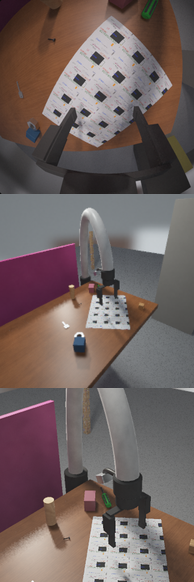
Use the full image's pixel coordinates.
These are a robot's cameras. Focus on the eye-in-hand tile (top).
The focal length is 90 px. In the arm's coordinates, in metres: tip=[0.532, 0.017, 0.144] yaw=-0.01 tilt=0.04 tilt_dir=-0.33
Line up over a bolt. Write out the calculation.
Bolt: pixel (53, 39)
Going straight down, the gripper lands at: (104, 98)
Error right in the image ≈ -0.096 m
Error up in the image ≈ 0.137 m
Image right, in the arm's axes = (cos(yaw), sin(yaw)) = (cos(-0.01), sin(-0.01)) = (1.000, -0.010)
Image up, in the arm's axes = (-sin(yaw), cos(yaw)) = (0.010, 1.000)
Move = error right × image right + error up × image up = -0.096 × (1.000, -0.010) + 0.137 × (0.010, 1.000) = (-0.095, 0.138) m
Target = tip + move = (0.532, 0.017) + (-0.095, 0.138) = (0.437, 0.155) m
Distance to move = √((-0.095)² + 0.138²) = 0.168 m
Lined up to begin with (within 0.02 m)? 0.168 ≥ 0.02, so no
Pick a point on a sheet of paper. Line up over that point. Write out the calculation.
Sheet of paper: pixel (106, 84)
Going straight down, the gripper lands at: (104, 98)
Error right in the image ≈ 0.007 m
Error up in the image ≈ 0.032 m
Image right, in the arm's axes = (cos(yaw), sin(yaw)) = (cos(-0.01), sin(-0.01)) = (1.000, -0.010)
Image up, in the arm's axes = (-sin(yaw), cos(yaw)) = (0.010, 1.000)
Move = error right × image right + error up × image up = 0.007 × (1.000, -0.010) + 0.032 × (0.010, 1.000) = (0.007, 0.032) m
Target = tip + move = (0.532, 0.017) + (0.007, 0.032) = (0.539, 0.049) m
Distance to move = √(0.007² + 0.032²) = 0.033 m
Lined up to begin with (within 0.02 m)? 0.033 ≥ 0.02, so no
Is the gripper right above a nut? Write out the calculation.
Nut: pixel (34, 123)
Going straight down, the gripper lands at: (104, 98)
Error right in the image ≈ -0.228 m
Error up in the image ≈ -0.071 m
Image right, in the arm's axes = (cos(yaw), sin(yaw)) = (cos(-0.01), sin(-0.01)) = (1.000, -0.010)
Image up, in the arm's axes = (-sin(yaw), cos(yaw)) = (0.010, 1.000)
Move = error right × image right + error up × image up = -0.228 × (1.000, -0.010) + (-0.071) × (0.010, 1.000) = (-0.229, -0.069) m
Target = tip + move = (0.532, 0.017) + (-0.229, -0.069) = (0.303, -0.052) m
Distance to move = √((-0.229)² + (-0.069)²) = 0.239 m
Lined up (within 0.02 m)? 0.239 ≥ 0.02, so no
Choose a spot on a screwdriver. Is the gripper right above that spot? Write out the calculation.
Screwdriver: pixel (149, 9)
Going straight down, the gripper lands at: (104, 98)
Error right in the image ≈ 0.091 m
Error up in the image ≈ 0.191 m
Image right, in the arm's axes = (cos(yaw), sin(yaw)) = (cos(-0.01), sin(-0.01)) = (1.000, -0.010)
Image up, in the arm's axes = (-sin(yaw), cos(yaw)) = (0.010, 1.000)
Move = error right × image right + error up × image up = 0.091 × (1.000, -0.010) + 0.191 × (0.010, 1.000) = (0.093, 0.190) m
Target = tip + move = (0.532, 0.017) + (0.093, 0.190) = (0.625, 0.207) m
Distance to move = √(0.093² + 0.190²) = 0.212 m
Lined up (within 0.02 m)? 0.212 ≥ 0.02, so no
